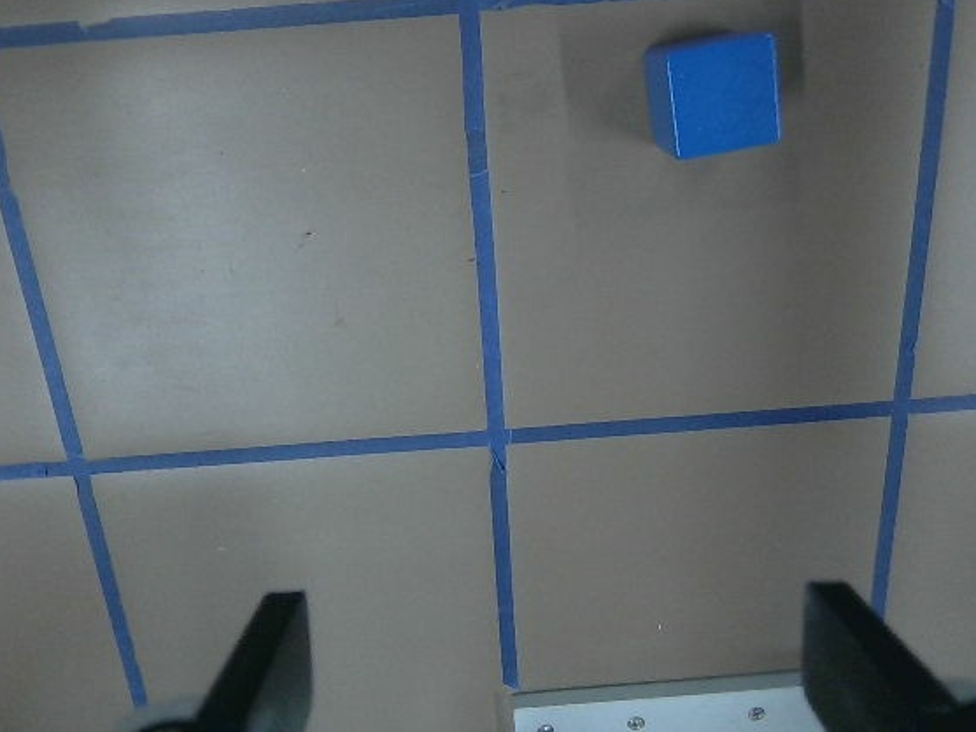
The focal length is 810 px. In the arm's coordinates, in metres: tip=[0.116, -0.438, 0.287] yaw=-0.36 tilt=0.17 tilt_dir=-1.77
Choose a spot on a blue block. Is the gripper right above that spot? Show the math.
Blue block: at (715, 84)
Where the gripper would land: (501, 279)
Gap right in the picture ~ 0.097 m
Gap up in the picture ~ 0.098 m
Picture right, in the arm's axes = (cos(yaw), sin(yaw)) = (cos(-0.36), sin(-0.36)) = (0.936, -0.352)
Picture up, in the arm's axes = (-sin(yaw), cos(yaw)) = (0.352, 0.936)
Move = gap right * picture right + gap up * picture up = 0.097 * (0.936, -0.352) + 0.098 * (0.352, 0.936) = (0.125, 0.058) m
Target = tip + move = (0.116, -0.438) + (0.125, 0.058) = (0.241, -0.380) m
Distance to move = sqrt(0.125**2 + 0.058**2) = 0.138 m
Lined up (within 0.02 m)? 0.138 >= 0.02, so no
